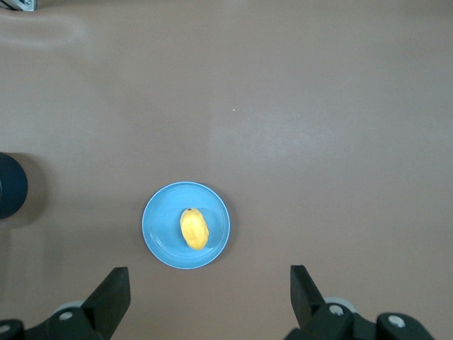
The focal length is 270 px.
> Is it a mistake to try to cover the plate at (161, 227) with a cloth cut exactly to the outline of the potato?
yes
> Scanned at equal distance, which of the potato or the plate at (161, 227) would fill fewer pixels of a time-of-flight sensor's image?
the potato
